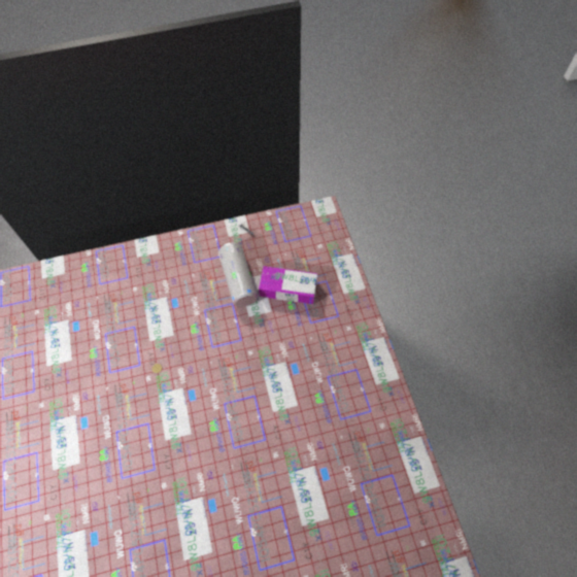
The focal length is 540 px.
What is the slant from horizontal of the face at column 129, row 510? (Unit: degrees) 0
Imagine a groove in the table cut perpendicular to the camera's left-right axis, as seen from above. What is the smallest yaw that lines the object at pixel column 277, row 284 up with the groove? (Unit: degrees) 79
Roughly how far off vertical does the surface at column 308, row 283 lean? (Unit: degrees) 90
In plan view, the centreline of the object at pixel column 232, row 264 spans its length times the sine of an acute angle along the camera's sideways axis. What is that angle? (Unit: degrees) 16
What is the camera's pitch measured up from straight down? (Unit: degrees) 28
